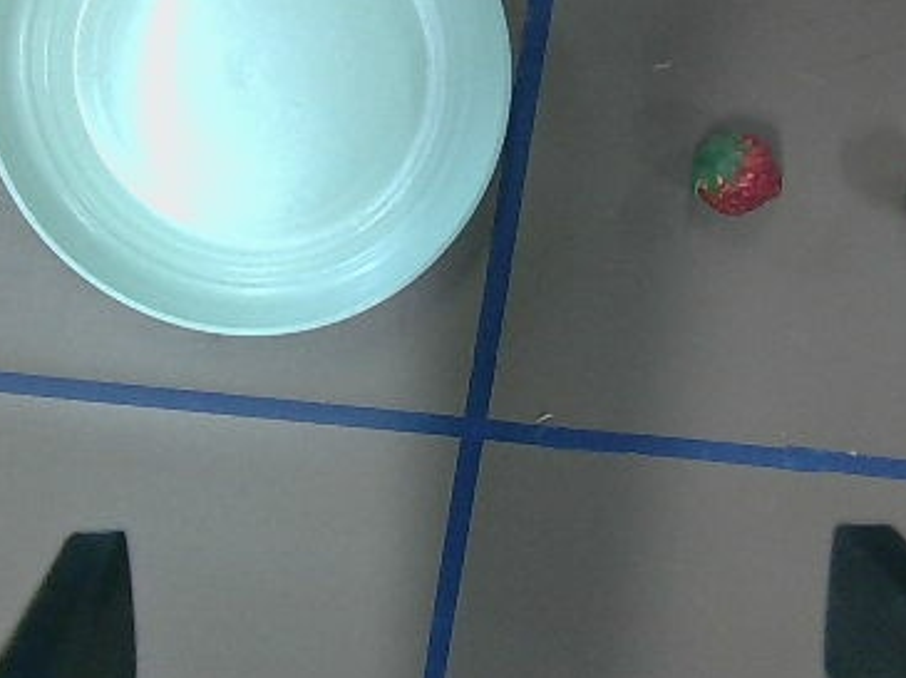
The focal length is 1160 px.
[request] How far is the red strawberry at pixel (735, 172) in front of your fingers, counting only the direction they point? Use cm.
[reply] 29 centimetres
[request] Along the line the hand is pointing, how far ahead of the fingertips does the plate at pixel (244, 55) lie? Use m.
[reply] 0.30 metres
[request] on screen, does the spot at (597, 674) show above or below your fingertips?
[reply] below
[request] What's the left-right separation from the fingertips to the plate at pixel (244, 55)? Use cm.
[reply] left: 8 centimetres
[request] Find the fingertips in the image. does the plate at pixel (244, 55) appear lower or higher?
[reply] higher
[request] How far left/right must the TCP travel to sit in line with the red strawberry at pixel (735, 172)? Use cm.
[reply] right: 11 centimetres
